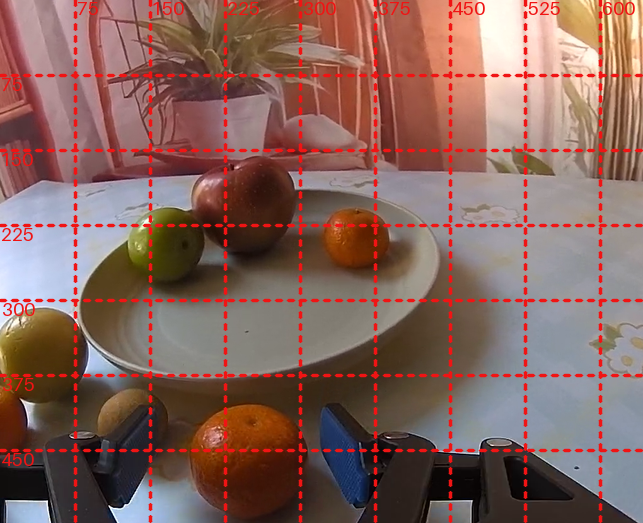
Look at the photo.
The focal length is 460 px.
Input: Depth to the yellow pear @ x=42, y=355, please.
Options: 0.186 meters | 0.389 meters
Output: 0.186 meters
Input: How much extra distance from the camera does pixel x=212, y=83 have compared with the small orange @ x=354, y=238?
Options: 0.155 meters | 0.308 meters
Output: 0.308 meters
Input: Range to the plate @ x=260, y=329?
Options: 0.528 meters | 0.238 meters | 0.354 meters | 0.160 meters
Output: 0.238 meters
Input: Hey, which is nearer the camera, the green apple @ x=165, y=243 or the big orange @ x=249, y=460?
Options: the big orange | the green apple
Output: the big orange
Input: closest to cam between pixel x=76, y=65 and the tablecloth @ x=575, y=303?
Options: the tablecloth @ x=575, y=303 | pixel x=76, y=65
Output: the tablecloth @ x=575, y=303
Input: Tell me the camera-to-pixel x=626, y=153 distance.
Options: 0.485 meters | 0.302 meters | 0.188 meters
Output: 0.485 meters
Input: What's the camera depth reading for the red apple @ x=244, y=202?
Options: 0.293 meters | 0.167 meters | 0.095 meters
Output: 0.293 meters
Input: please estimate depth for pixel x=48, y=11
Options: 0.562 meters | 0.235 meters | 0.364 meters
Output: 0.562 meters
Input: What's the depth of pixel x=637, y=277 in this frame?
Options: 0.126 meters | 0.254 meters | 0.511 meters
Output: 0.254 meters
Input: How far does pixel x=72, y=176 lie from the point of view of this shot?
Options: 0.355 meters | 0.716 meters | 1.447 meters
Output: 0.716 meters
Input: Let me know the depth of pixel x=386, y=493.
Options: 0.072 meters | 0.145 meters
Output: 0.072 meters
